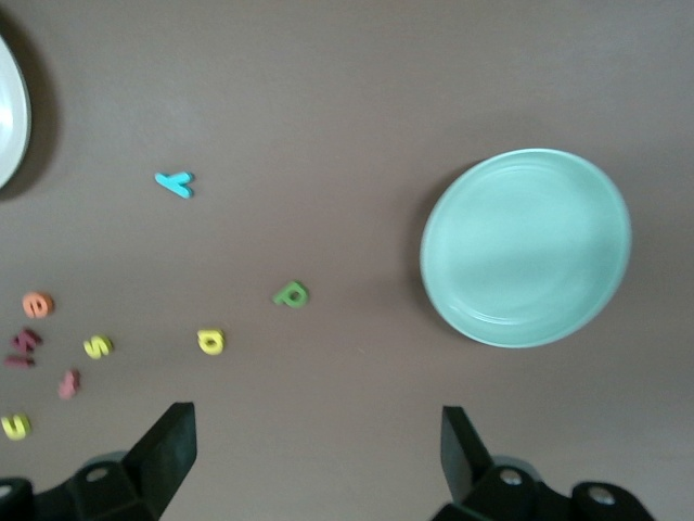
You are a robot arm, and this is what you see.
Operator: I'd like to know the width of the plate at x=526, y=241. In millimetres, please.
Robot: ~200 mm
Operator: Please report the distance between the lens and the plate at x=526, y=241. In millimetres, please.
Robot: ~419 mm
